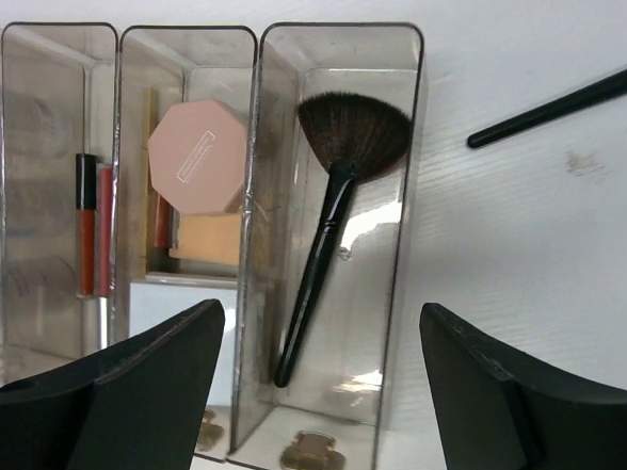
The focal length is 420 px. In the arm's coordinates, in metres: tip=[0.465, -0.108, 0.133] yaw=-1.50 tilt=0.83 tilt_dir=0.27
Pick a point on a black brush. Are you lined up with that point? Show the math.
Black brush: pixel (356, 133)
Spot straight below the gripper: (368, 277)
Error right in the picture ≈ -0.005 m
Error up in the picture ≈ 0.085 m
Picture right, in the arm's axes = (cos(yaw), sin(yaw)) = (cos(-1.50), sin(-1.50)) = (0.071, -0.997)
Picture up, in the arm's axes = (-sin(yaw), cos(yaw)) = (0.997, 0.071)
Move = error right × picture right + error up × picture up = -0.005 × (0.071, -0.997) + 0.085 × (0.997, 0.071) = (0.084, 0.011) m
Goal = tip + move = (0.465, -0.108) + (0.084, 0.011) = (0.549, -0.097) m
Distance to move = √(0.084² + 0.011²) = 0.085 m
Lined up (within 0.02 m)? 0.085 ≥ 0.02, so no
